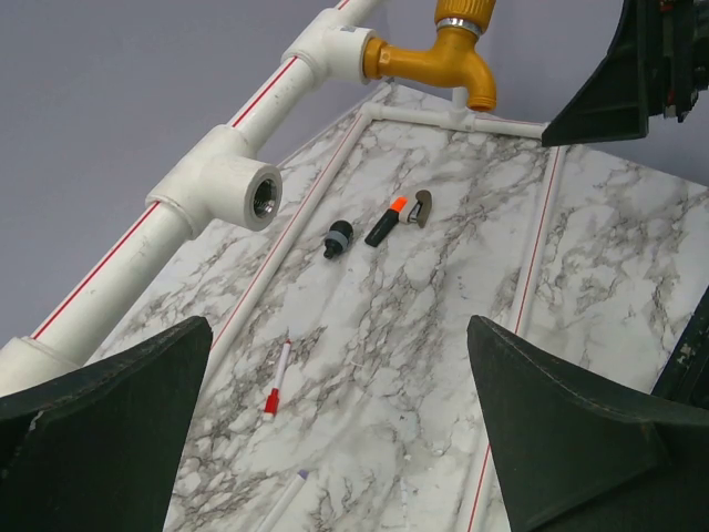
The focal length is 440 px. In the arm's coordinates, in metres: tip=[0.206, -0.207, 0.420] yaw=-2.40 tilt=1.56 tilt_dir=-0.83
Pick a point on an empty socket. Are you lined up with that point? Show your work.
Empty socket: at (260, 198)
Where the gripper would land if it went straight down: (404, 528)
Error right in the picture ≈ -0.053 m
Error up in the picture ≈ 0.107 m
Picture right, in the arm's axes = (cos(yaw), sin(yaw)) = (cos(-2.40), sin(-2.40)) = (-0.737, -0.675)
Picture up, in the arm's axes = (-sin(yaw), cos(yaw)) = (0.675, -0.737)
Move = error right × picture right + error up × picture up = -0.053 × (-0.737, -0.675) + 0.107 × (0.675, -0.737) = (0.111, -0.043) m
New position = tip + move = (0.206, -0.207) + (0.111, -0.043) = (0.317, -0.250) m
Length of the move = √(0.111² + (-0.043)²) = 0.119 m
Lined up (within 0.02 m)? 0.119 ≥ 0.02, so no
